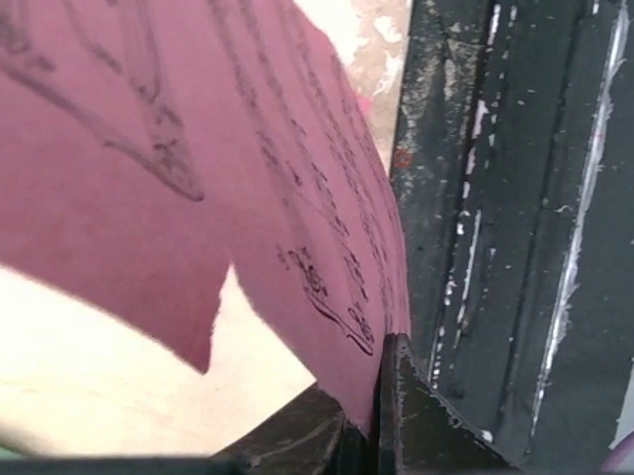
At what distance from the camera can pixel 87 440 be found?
370mm

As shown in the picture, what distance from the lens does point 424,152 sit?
12.25 inches

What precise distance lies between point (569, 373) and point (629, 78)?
160 mm

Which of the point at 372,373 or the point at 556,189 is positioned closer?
the point at 372,373

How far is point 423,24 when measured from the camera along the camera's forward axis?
0.297 metres

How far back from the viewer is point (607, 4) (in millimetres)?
277

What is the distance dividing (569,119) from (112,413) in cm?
29.6

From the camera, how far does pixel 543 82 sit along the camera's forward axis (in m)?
0.291

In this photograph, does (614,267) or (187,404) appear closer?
(614,267)

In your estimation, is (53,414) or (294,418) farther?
(53,414)

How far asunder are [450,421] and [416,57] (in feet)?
0.809

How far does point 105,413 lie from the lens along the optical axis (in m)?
0.365

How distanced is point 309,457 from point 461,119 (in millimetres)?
257

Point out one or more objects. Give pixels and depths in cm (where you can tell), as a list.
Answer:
- black rail (516, 179): 30.4 cm
- red music sheet (90, 108)

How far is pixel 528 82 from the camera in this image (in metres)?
0.292

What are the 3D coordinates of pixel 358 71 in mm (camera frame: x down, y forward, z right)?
(-82, 304, 21)

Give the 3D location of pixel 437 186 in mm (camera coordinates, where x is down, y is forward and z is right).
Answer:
(-27, 314, 63)

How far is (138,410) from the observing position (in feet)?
1.189
